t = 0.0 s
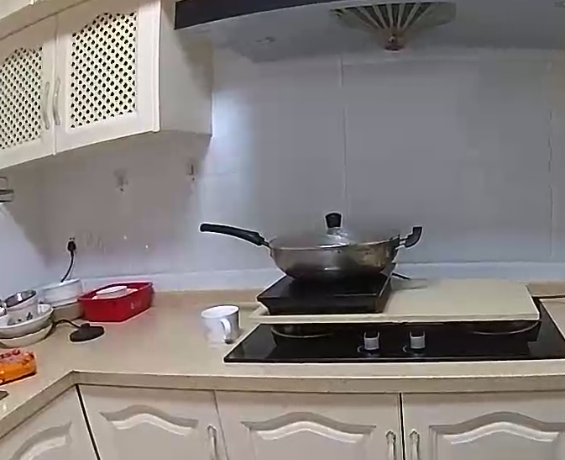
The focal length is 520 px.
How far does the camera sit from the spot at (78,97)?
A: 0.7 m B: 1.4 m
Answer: B: 1.4 m
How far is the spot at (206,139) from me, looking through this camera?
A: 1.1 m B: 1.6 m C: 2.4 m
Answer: B: 1.6 m
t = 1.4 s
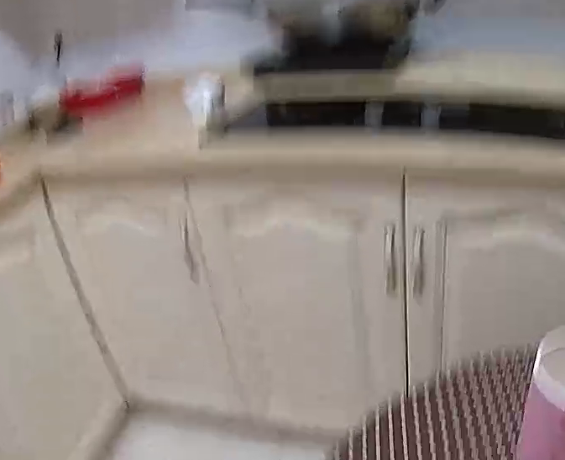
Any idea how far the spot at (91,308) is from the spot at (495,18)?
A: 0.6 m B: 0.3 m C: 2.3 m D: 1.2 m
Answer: D: 1.2 m
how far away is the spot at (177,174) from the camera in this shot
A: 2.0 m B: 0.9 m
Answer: B: 0.9 m
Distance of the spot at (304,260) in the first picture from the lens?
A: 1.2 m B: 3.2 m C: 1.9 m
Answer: A: 1.2 m
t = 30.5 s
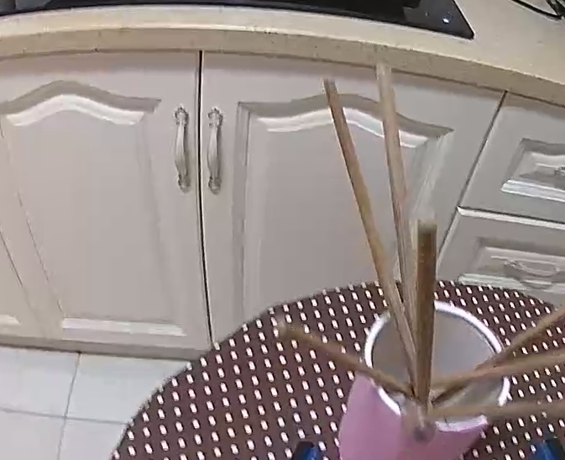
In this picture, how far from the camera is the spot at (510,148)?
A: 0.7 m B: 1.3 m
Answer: A: 0.7 m
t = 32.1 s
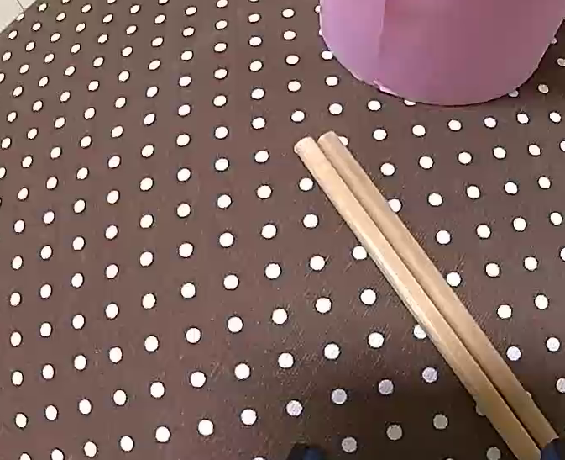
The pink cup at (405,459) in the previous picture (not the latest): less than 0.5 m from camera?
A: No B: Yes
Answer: B: Yes
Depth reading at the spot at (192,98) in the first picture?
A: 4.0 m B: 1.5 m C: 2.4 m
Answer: B: 1.5 m
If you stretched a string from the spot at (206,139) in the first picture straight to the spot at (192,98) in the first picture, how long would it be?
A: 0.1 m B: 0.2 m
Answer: B: 0.2 m
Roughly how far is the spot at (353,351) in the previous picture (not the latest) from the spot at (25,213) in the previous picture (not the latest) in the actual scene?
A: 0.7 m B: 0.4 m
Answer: A: 0.7 m
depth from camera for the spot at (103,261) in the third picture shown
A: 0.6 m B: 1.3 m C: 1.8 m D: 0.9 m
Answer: D: 0.9 m
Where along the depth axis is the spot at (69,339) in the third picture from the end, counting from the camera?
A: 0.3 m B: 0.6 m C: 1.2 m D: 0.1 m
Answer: C: 1.2 m
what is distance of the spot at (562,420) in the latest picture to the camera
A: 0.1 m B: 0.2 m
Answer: A: 0.1 m
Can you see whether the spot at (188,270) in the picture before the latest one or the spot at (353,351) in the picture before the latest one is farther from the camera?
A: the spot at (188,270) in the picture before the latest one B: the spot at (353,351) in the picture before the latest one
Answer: A: the spot at (188,270) in the picture before the latest one
